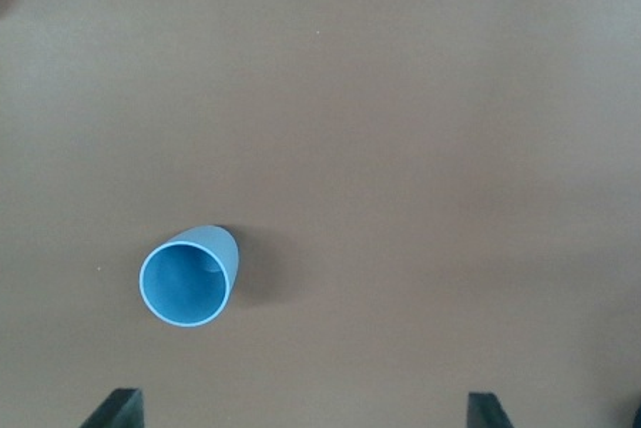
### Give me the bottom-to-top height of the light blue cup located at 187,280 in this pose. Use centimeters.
10.3cm

